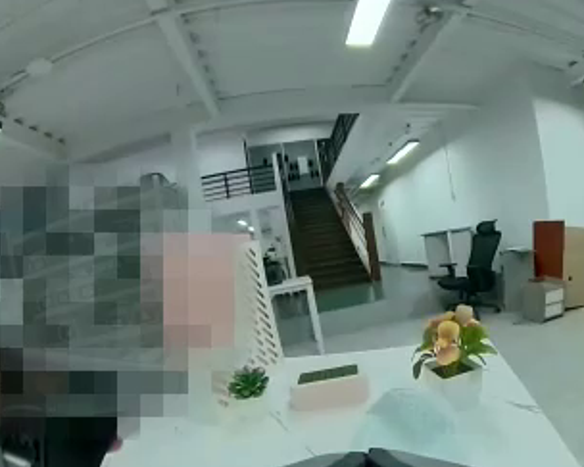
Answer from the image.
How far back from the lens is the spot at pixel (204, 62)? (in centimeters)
268 cm
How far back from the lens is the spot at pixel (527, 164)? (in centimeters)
256 cm
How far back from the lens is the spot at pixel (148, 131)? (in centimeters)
337 cm
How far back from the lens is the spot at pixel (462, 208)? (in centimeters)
377 cm
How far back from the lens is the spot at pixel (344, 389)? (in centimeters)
42 cm
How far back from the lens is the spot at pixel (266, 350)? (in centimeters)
62 cm
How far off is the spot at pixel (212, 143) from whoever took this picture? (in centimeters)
475 cm
